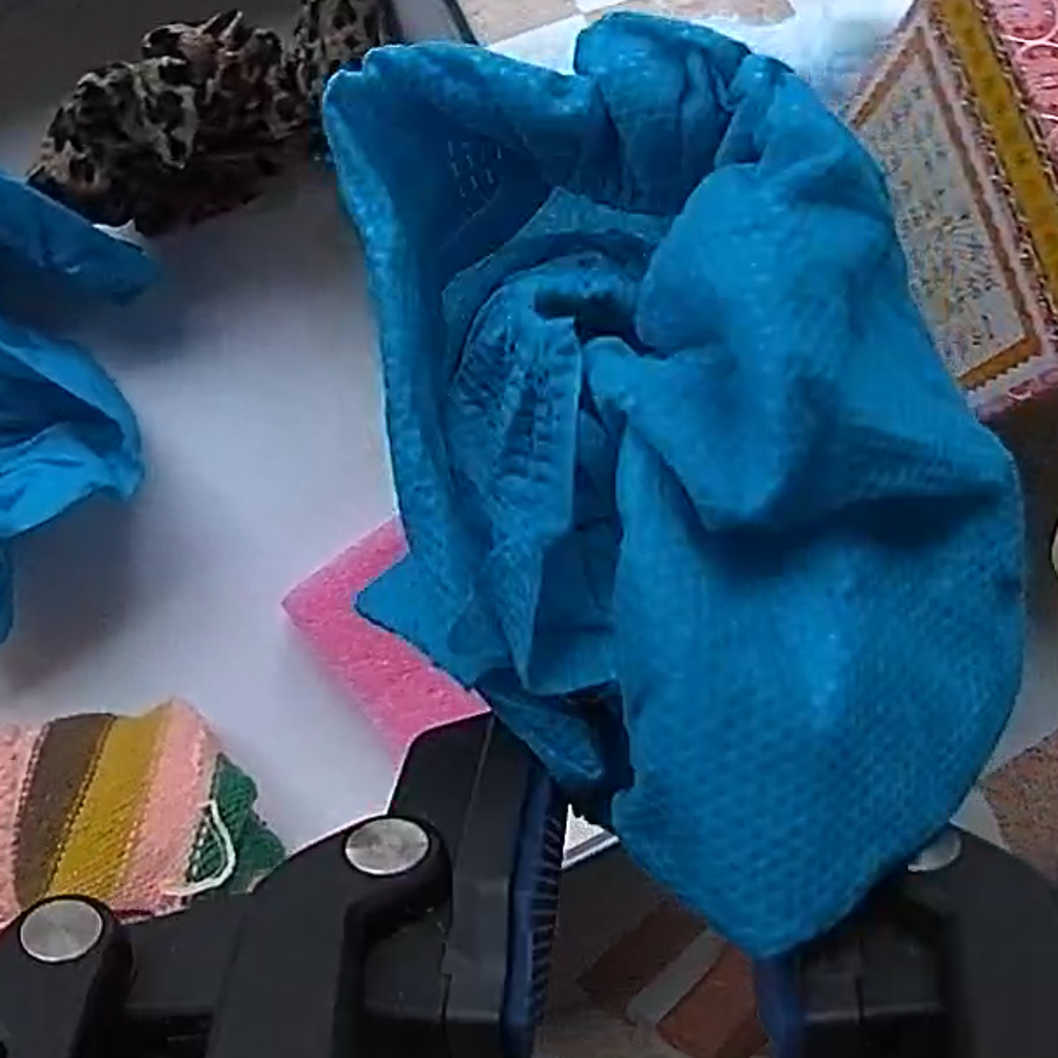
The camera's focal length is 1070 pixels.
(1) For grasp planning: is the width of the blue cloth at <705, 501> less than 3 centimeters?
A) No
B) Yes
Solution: A)
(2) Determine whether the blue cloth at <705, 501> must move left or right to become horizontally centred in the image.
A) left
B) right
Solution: A)
